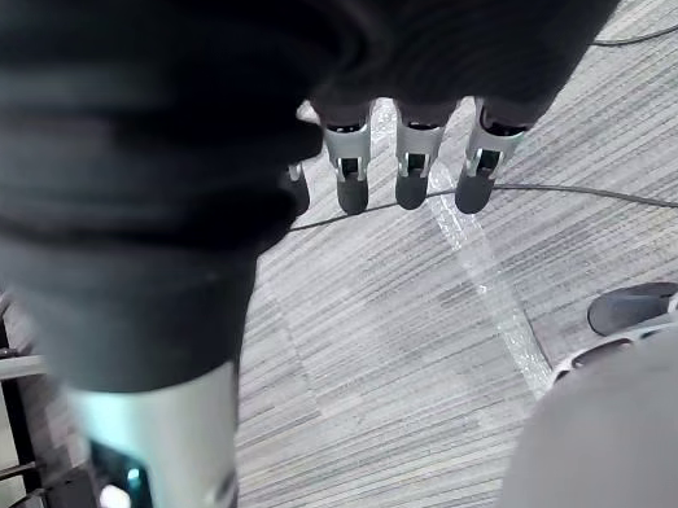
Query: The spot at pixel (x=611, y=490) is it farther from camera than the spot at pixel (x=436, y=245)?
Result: No.
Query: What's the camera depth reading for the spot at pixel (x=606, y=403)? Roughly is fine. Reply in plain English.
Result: I'd estimate 14 cm.
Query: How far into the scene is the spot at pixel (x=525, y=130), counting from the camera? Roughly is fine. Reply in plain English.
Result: Roughly 13 cm from the viewpoint.
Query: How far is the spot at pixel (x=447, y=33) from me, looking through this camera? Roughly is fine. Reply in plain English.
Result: That's 7 cm.
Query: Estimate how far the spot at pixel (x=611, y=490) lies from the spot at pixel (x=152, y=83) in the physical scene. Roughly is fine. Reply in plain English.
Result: Roughly 15 cm in a straight line.
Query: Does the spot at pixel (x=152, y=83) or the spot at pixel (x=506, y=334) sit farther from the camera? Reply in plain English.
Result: The spot at pixel (x=506, y=334), it's more distant.
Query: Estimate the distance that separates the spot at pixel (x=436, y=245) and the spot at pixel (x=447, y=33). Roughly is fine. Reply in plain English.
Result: roughly 57 cm
